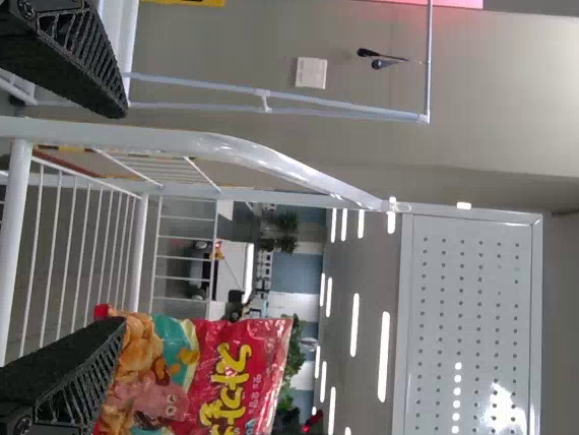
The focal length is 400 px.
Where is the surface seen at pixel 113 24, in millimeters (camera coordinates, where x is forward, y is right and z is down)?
(1327, -594, -650)

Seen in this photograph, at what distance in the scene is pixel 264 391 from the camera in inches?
18.21

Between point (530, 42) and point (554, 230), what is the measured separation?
1.208 m

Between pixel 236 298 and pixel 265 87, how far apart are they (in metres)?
3.553

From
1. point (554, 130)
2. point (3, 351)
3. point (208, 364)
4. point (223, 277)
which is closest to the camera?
point (3, 351)

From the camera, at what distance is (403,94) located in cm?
157.8

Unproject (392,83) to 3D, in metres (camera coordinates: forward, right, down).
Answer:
(1.582, 0.409, -0.531)

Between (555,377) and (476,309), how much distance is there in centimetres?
225.4

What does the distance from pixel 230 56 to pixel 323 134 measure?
19.45 inches

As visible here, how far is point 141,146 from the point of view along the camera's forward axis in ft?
0.875

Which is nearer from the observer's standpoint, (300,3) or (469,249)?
(469,249)

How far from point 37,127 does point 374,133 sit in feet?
4.657

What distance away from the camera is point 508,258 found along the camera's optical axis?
1.728 ft

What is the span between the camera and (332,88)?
1.580 metres

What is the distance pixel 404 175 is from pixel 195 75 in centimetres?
95.9

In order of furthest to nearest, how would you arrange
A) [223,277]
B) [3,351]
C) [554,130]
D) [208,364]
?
[223,277]
[554,130]
[208,364]
[3,351]

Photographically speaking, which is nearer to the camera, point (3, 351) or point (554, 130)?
point (3, 351)

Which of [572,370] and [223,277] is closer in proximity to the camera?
[572,370]

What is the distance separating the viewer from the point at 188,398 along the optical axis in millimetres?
417

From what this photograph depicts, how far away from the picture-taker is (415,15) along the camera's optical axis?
161.6cm

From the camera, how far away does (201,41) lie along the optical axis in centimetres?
160.2

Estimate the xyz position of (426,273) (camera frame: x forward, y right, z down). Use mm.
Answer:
(521, 178, 74)

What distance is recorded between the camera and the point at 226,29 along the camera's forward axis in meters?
1.607
